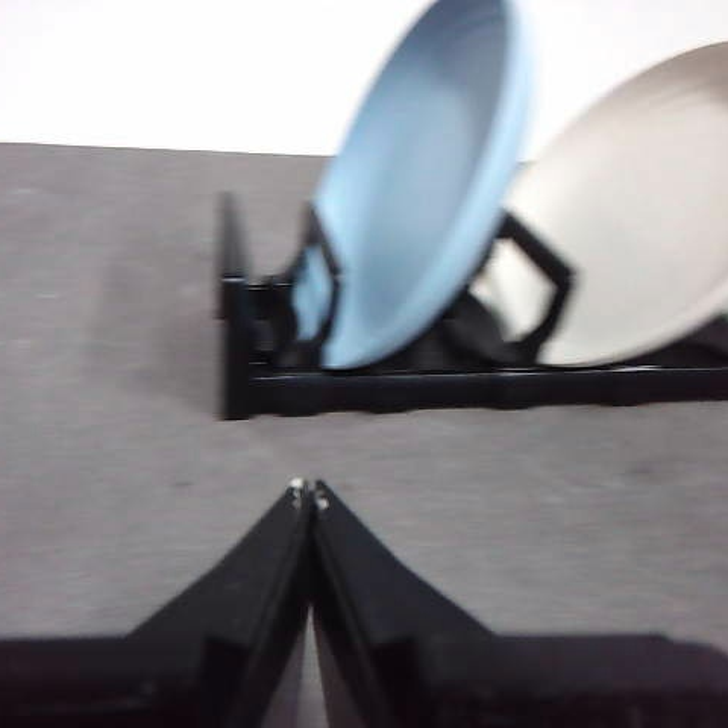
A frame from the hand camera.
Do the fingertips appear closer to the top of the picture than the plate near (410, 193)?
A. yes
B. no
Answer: B
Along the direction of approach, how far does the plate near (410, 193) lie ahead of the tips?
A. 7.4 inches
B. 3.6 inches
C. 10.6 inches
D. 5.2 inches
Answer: C
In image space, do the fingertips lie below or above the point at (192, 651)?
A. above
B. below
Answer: A
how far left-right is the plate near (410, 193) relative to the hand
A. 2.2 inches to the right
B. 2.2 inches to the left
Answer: A
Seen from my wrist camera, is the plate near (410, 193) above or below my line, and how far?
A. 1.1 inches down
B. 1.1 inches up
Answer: B
